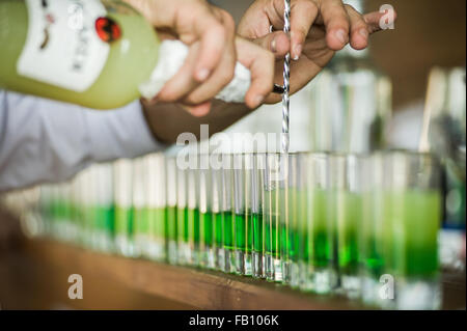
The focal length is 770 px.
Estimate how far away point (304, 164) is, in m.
0.526
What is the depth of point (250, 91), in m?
0.493
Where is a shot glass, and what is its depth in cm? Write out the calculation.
Location: (406, 232)
Endpoints: (402, 307), (408, 154)
Size in pixels = √((408 - 402)² + (307 - 154)²) = 153 px
Actual size ≈ 10.2 cm
Distance from the camera = focal length × actual size / size in pixels = 770 × 10.2 / 153 = 51.3 cm
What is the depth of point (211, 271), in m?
0.566
